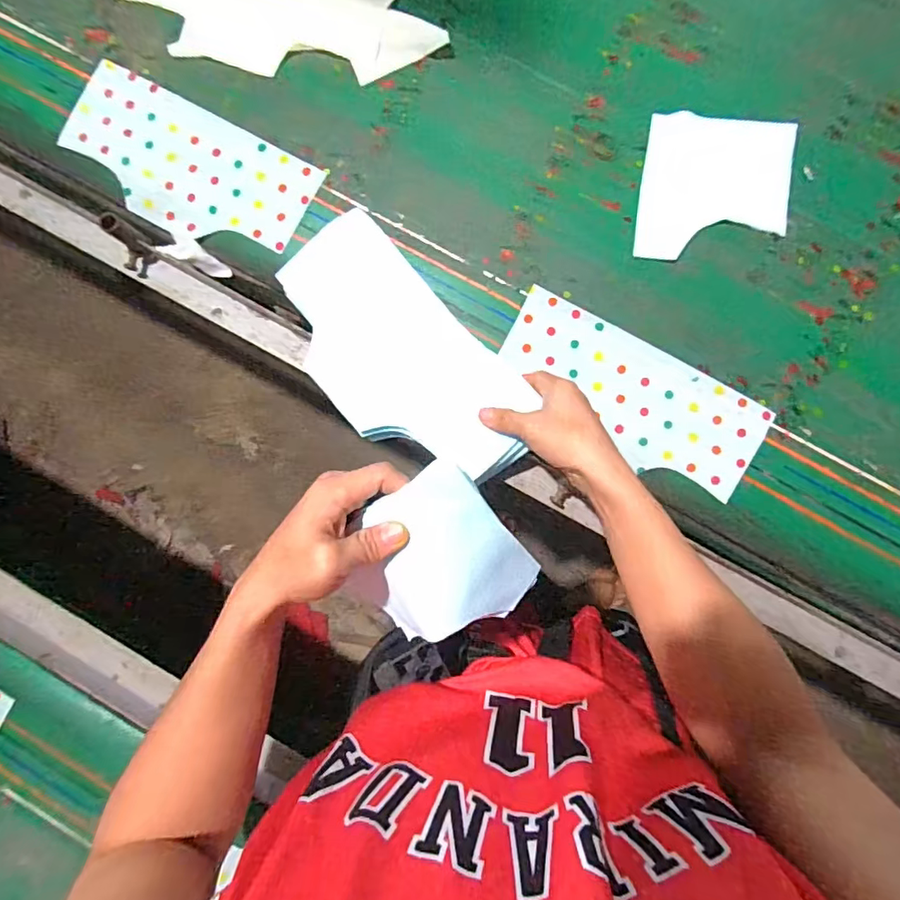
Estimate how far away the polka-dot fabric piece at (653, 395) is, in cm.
53.3
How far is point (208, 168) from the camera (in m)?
0.552
